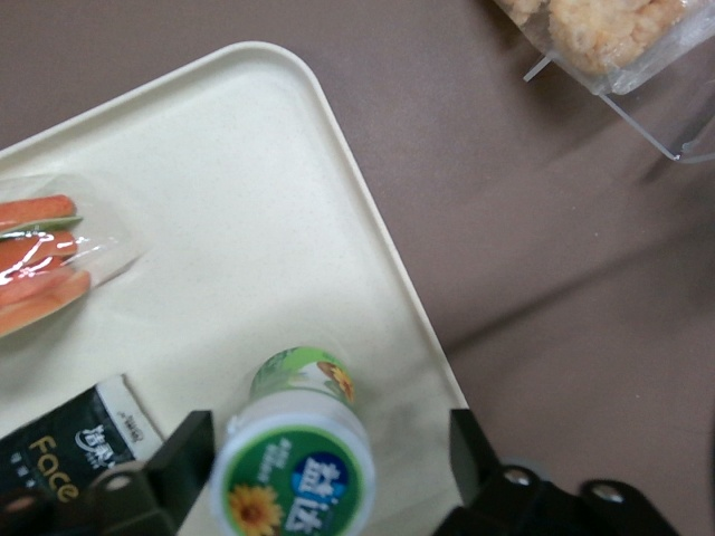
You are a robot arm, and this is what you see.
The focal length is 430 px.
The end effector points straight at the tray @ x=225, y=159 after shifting 60 mm to the left and 100 mm up.
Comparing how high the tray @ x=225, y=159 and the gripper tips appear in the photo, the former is higher.
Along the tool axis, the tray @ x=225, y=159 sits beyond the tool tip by 75 mm.
